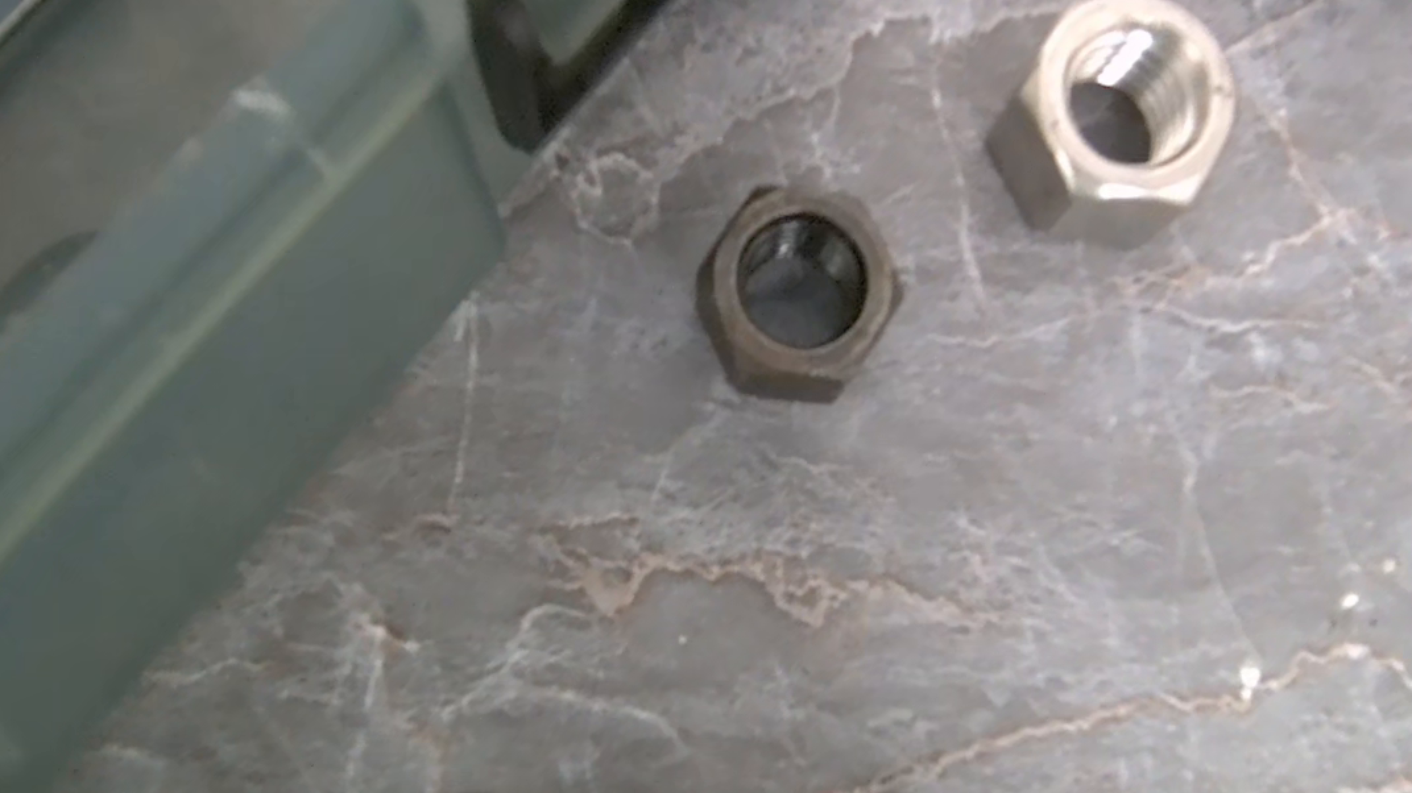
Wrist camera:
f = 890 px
From the camera's view, to reach the black nut seen at <795, 289>, which way must the silver nut seen at <1112, 129> travel horizontally?
Left.
Looking at this image, is the silver nut seen at <1112, 129> narrow enough for a gripper whose fingers open to 4 centimeters? Write 1 for yes and 0 for no.
1
with the black nut seen at <795, 289> as reference, is the silver nut seen at <1112, 129> up or down in the image
Up.
